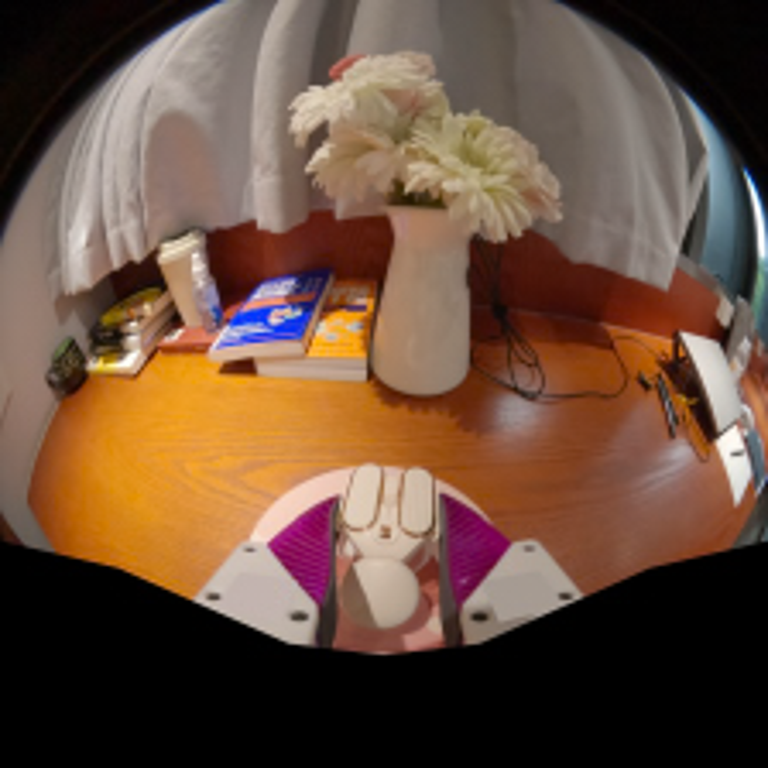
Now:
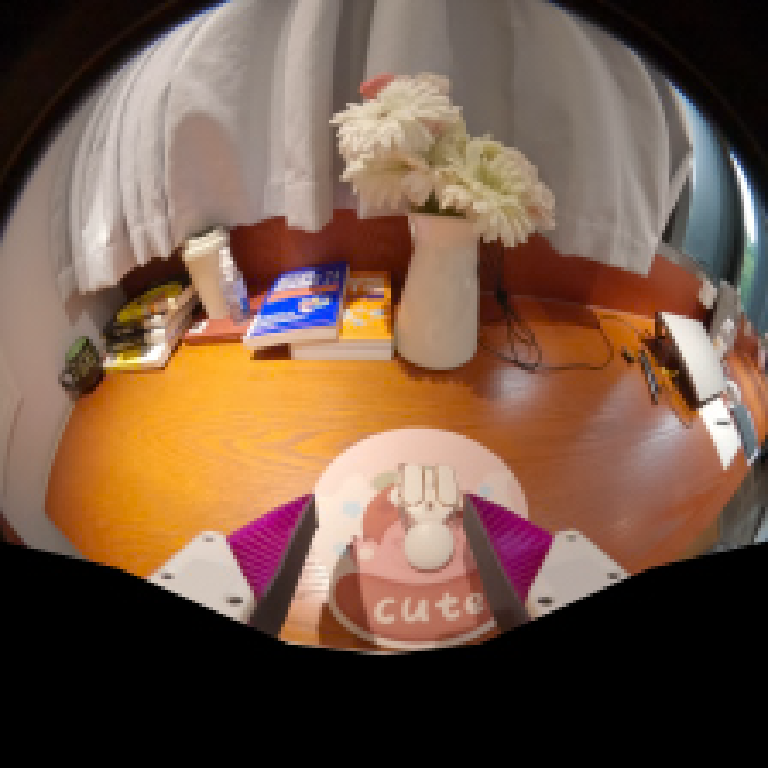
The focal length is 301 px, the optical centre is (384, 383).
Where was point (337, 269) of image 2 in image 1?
[319, 276]
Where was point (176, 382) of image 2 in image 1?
[145, 392]
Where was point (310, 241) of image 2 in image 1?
[290, 246]
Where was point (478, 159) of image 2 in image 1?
[459, 135]
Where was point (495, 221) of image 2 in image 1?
[475, 204]
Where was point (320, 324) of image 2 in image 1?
[286, 337]
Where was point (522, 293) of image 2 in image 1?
[527, 307]
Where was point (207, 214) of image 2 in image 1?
[183, 216]
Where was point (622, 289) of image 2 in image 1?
[638, 306]
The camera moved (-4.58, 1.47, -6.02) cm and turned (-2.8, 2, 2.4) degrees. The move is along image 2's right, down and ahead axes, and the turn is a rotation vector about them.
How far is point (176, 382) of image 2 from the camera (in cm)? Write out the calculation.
Same point in image 1: (145, 392)
Lens distortion: too large to triangulate
Depth by eye ≈ 40.8 cm
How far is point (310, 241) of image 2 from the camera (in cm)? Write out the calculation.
Same point in image 1: (290, 246)
Lens distortion: too large to triangulate
Depth by eye ≈ 50.8 cm
